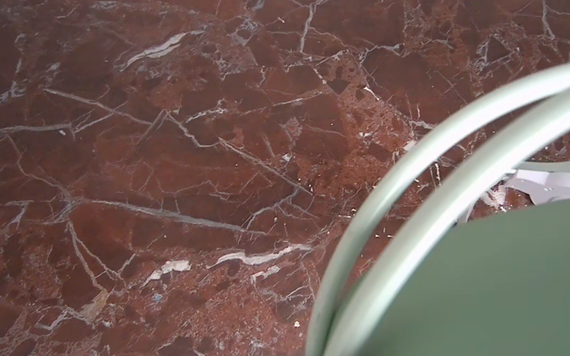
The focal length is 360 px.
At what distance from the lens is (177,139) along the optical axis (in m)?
0.48

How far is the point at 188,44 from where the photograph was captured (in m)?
0.53

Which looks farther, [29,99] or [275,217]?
[29,99]

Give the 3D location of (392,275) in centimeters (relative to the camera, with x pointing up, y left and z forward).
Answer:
(-1.7, -2.0, 6.6)

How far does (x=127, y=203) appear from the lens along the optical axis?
460mm

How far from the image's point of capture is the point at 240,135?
1.606ft

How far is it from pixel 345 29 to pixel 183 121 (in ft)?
0.89

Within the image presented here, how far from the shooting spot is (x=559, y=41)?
1.811ft

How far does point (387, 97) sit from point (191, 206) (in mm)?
304

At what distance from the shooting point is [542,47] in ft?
1.80

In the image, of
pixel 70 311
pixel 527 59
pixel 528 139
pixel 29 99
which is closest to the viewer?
pixel 528 139

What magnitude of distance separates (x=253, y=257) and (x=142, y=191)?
156 mm

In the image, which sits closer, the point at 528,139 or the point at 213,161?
the point at 528,139

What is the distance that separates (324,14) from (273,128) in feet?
0.63

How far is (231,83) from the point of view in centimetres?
51.1

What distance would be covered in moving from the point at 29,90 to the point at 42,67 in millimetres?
33

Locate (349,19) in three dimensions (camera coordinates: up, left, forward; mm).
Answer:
(226, -101, 548)

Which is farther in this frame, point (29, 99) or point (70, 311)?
point (29, 99)

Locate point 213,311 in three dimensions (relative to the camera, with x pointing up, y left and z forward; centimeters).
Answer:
(-14.5, 8.0, 42.7)

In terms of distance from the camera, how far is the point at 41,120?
0.49 m

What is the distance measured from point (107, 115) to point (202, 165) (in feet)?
0.45

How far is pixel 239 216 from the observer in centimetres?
45.9

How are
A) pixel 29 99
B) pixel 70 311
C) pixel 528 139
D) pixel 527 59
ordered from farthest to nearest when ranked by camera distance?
pixel 527 59
pixel 29 99
pixel 70 311
pixel 528 139
